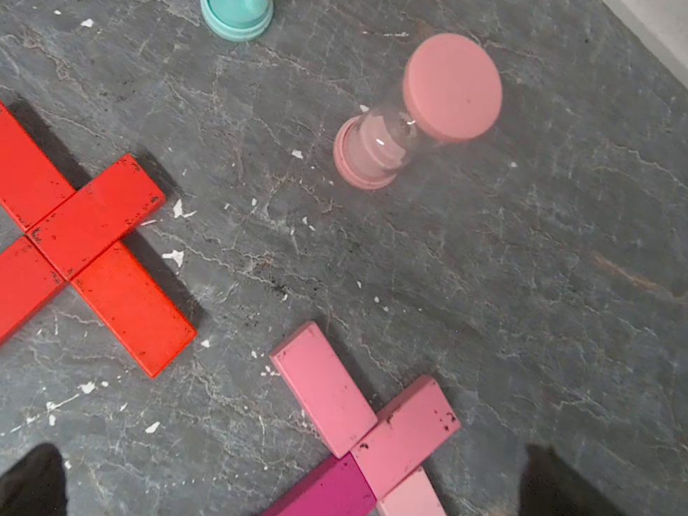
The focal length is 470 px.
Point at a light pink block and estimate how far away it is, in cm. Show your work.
Pixel: (313, 371)
Endpoints: (291, 337), (358, 440)
Span in the image = √((358 - 291)² + (440 - 337)²) = 123 px
Physical span ≈ 6.1 cm
Depth = focal length × physical span / span in the image = 470 × 6.1 / 123 = 23.3 cm
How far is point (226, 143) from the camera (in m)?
0.269
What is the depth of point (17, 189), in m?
0.226
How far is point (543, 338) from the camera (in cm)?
29.5
